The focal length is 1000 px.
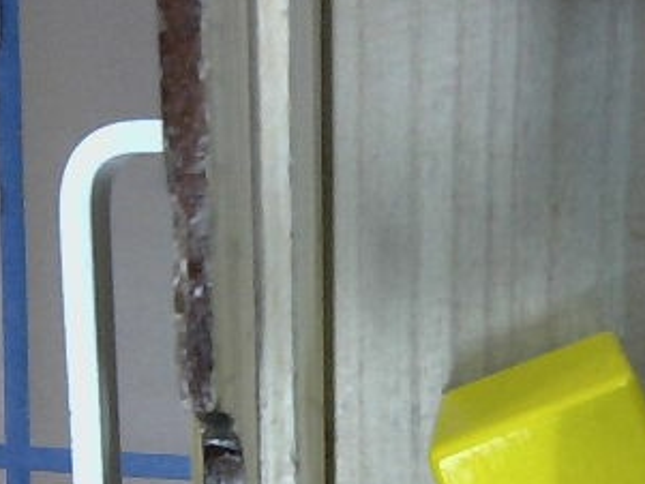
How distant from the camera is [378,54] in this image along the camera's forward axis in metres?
0.247

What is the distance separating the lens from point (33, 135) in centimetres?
40.2

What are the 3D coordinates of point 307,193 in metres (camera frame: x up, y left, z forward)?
(0.011, 0.003, 0.236)

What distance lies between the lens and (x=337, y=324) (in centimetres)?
25.8

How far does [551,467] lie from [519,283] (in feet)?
0.177

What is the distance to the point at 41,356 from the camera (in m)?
0.414

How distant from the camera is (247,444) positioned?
22.0 centimetres

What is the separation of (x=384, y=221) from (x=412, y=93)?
33 mm

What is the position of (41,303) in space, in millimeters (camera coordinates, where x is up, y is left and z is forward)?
(-24, 110, 411)

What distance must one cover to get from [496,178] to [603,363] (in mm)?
54

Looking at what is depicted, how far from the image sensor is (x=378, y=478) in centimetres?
26.2

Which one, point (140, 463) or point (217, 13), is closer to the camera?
point (217, 13)

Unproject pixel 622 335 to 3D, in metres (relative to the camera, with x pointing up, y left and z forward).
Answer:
(-0.023, -0.075, 0.245)

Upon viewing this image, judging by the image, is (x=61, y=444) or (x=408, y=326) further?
(x=61, y=444)

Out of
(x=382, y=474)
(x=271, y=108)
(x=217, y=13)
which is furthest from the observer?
(x=382, y=474)

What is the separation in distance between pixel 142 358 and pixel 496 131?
8.34 inches

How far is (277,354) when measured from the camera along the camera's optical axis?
0.733ft

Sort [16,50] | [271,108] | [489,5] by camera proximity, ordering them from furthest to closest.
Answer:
[16,50] → [489,5] → [271,108]

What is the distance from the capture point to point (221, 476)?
218 mm

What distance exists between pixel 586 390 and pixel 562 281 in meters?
0.044

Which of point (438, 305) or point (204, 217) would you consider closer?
point (204, 217)

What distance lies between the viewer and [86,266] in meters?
0.233

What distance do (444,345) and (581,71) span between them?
7.7cm
